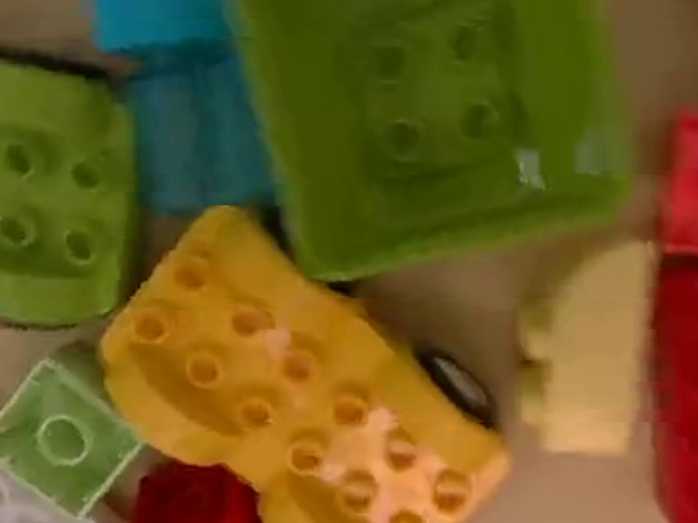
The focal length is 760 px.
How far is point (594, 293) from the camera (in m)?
0.16
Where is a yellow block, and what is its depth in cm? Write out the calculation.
Position in the image: (241, 369)
Endpoints: (243, 476), (372, 321)
Size in pixels = √((372 − 243)² + (476 − 321)²) = 202 px
True size ≈ 5.1 cm
Distance from the camera = focal length × true size ÷ size in pixels = 760 × 5.1 ÷ 202 = 19.2 cm
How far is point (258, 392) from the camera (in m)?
0.18
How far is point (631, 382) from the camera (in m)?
0.17
